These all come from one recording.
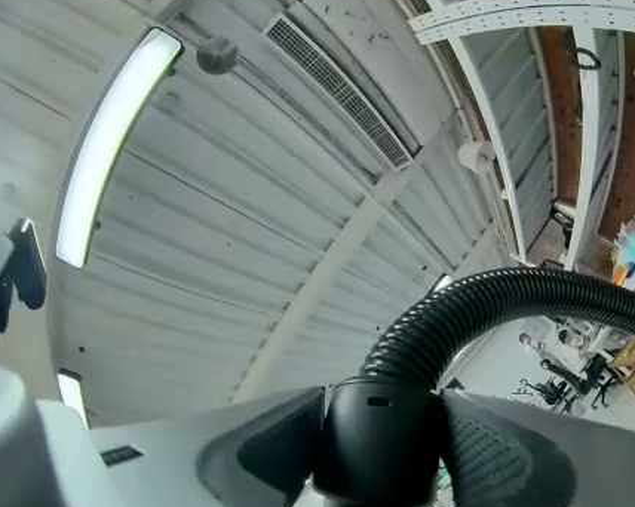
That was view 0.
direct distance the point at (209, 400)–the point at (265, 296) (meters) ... 1.65
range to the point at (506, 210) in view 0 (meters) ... 2.32
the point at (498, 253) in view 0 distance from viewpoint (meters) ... 3.39
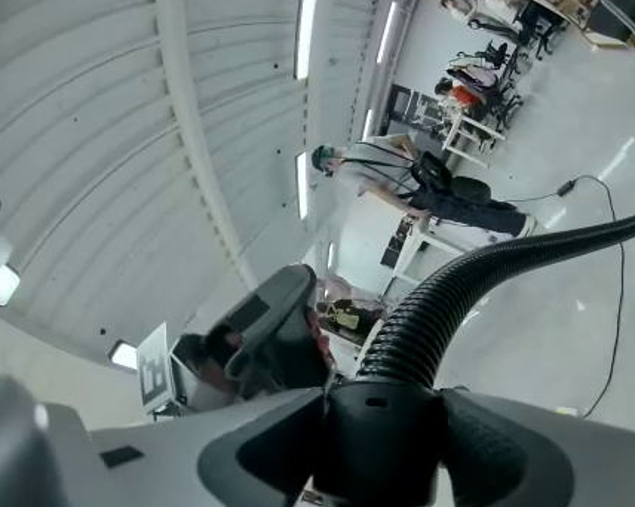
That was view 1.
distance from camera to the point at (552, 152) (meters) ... 1.12
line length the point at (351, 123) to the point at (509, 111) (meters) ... 3.50
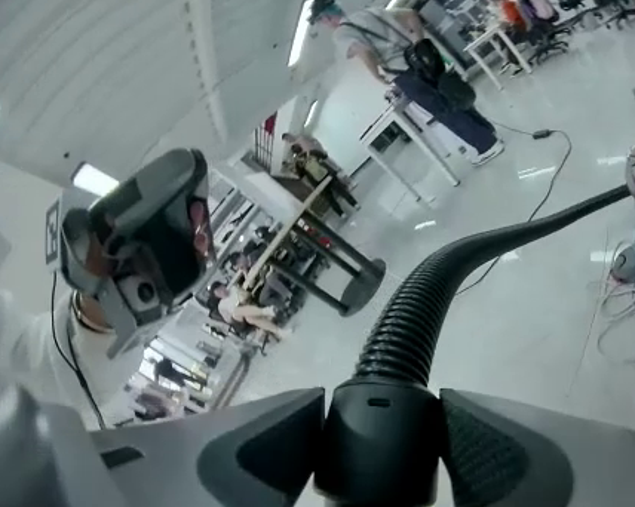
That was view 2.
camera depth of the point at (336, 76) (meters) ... 5.07
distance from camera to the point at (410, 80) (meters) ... 1.24
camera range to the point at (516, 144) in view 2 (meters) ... 1.15
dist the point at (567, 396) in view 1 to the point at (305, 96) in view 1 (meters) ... 4.26
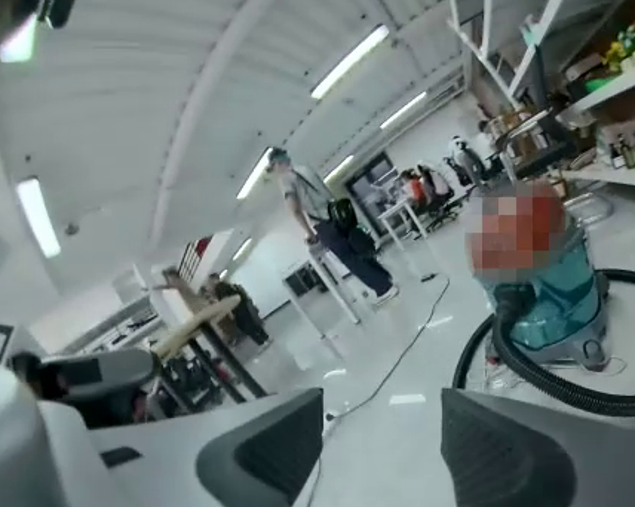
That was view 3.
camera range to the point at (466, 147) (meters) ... 3.28
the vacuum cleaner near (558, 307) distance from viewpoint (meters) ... 0.31
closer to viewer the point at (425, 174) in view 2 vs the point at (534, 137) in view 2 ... point at (534, 137) in view 2
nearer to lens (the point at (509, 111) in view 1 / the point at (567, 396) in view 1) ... point at (567, 396) in view 1
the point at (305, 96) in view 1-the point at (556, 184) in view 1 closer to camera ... point at (556, 184) in view 1
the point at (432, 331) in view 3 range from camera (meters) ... 0.97
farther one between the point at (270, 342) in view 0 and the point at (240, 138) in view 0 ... point at (270, 342) in view 0
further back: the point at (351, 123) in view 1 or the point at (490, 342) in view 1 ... point at (351, 123) in view 1
